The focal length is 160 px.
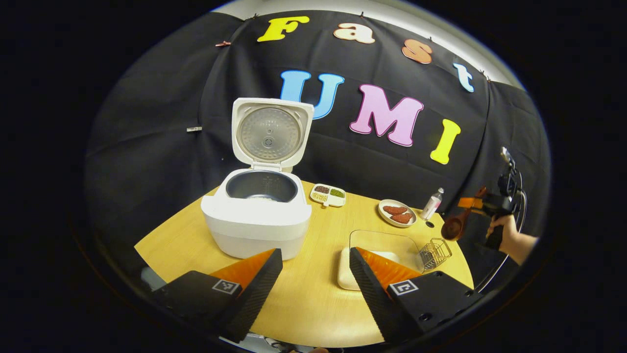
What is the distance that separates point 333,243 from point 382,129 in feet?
2.10

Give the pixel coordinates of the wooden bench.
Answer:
(313, 304)

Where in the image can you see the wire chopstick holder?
(434, 253)

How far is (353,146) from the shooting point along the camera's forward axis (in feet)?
2.52

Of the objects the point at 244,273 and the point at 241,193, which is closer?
the point at 244,273

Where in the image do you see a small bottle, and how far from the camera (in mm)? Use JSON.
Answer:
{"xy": [431, 203], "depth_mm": 585}

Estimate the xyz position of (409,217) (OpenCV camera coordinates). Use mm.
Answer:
(442, 202, 607)

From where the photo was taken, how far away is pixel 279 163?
51.5cm

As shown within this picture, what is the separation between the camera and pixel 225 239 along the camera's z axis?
10.37 inches

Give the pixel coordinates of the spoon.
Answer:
(453,226)

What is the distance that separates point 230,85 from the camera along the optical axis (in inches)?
26.54

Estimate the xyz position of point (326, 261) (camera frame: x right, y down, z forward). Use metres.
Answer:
(0.035, 0.262, 0.386)

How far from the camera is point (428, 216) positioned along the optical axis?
60.8cm

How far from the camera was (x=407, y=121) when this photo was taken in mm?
648

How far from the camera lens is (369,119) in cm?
69.7

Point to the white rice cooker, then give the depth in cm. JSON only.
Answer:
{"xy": [257, 220], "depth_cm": 25.1}

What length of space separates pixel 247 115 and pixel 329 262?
536mm

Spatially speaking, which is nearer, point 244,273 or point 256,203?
point 244,273

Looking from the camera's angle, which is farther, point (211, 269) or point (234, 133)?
point (234, 133)

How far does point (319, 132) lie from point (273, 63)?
0.55 metres

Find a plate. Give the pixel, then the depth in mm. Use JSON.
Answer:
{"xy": [397, 213], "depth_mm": 638}

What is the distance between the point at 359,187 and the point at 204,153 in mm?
981

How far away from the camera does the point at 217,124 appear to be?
76.9 centimetres
